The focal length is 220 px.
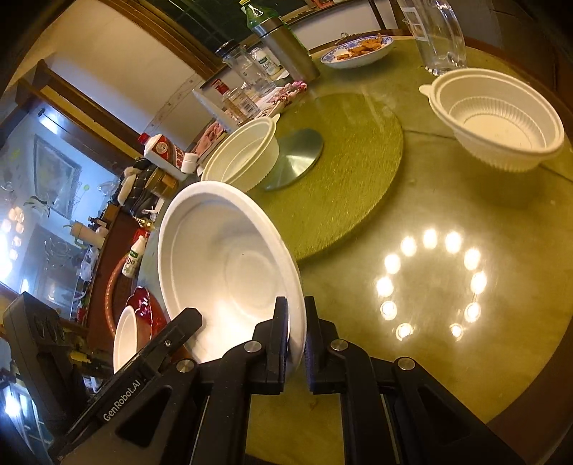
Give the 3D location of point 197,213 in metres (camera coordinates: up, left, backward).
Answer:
(0.022, 0.064, -0.137)

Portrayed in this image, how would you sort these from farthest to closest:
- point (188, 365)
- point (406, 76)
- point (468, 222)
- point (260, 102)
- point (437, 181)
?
point (260, 102)
point (406, 76)
point (437, 181)
point (468, 222)
point (188, 365)

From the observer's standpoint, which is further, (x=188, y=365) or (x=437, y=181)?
(x=437, y=181)

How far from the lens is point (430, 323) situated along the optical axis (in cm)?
14.8

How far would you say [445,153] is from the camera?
192 mm

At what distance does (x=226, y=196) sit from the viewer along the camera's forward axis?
0.105m

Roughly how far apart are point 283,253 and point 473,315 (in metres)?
0.165

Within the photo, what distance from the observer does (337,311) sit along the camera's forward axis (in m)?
0.201

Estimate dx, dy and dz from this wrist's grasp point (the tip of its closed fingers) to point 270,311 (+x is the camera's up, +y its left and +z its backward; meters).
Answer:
(-0.009, 0.017, -0.022)

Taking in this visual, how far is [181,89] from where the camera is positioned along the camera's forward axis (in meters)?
1.250

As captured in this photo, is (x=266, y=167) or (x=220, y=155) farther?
(x=220, y=155)

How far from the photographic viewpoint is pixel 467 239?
6.04 inches

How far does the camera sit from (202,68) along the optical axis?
1.122m

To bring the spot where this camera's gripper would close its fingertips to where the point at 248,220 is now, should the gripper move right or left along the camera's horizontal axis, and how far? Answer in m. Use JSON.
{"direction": "left", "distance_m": 0.029}

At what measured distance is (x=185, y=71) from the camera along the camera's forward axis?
1112 mm

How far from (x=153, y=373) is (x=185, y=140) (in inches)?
82.66

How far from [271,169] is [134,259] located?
0.558 metres

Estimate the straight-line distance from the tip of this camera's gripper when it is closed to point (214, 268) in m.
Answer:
0.075

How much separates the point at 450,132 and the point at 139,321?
49.2 cm

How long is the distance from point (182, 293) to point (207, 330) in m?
0.037

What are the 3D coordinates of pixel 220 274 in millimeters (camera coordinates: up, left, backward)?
(-22, 57, -168)

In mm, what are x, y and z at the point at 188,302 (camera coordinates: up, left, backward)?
(-46, 84, -162)

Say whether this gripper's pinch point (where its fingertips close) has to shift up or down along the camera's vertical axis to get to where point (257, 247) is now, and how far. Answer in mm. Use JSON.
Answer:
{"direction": "up", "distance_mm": 36}

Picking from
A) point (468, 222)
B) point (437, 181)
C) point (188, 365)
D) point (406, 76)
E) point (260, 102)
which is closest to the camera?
point (188, 365)

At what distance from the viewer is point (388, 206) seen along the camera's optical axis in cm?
21.2

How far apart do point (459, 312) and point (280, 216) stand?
0.719 ft
